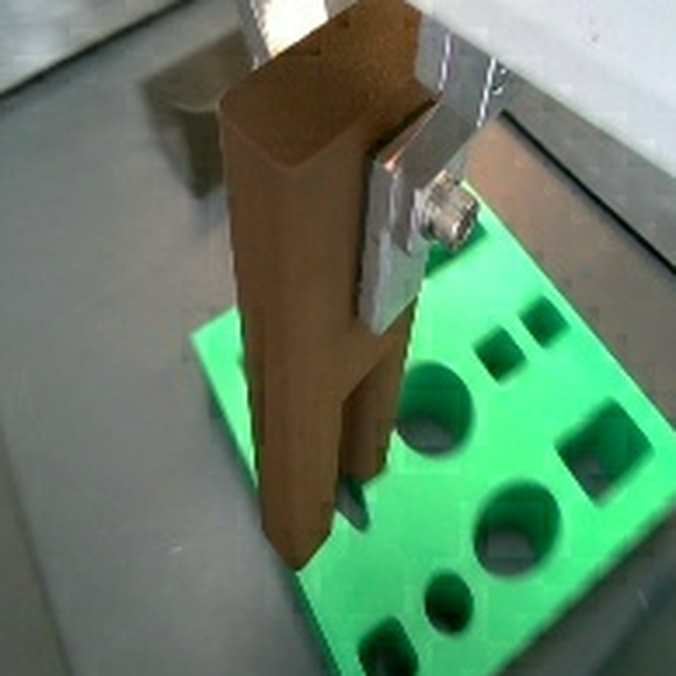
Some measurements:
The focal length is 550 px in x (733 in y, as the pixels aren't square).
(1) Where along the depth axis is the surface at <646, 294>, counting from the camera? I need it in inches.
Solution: 17.6in.
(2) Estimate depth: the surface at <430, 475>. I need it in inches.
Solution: 12.7in.
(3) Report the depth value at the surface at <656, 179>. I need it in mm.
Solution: 466mm.
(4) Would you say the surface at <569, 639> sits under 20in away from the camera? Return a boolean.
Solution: True
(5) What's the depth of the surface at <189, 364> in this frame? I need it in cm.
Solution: 41.5cm.
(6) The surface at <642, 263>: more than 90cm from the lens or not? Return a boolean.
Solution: False
